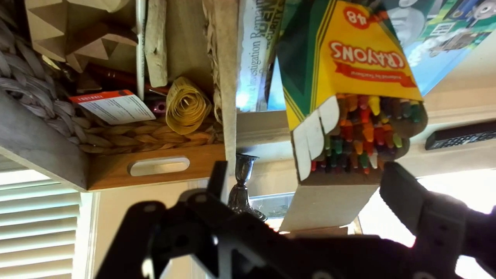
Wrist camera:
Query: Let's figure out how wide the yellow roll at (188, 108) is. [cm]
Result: 6
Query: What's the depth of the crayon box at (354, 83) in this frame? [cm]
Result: 18
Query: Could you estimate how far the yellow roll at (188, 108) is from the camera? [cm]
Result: 35
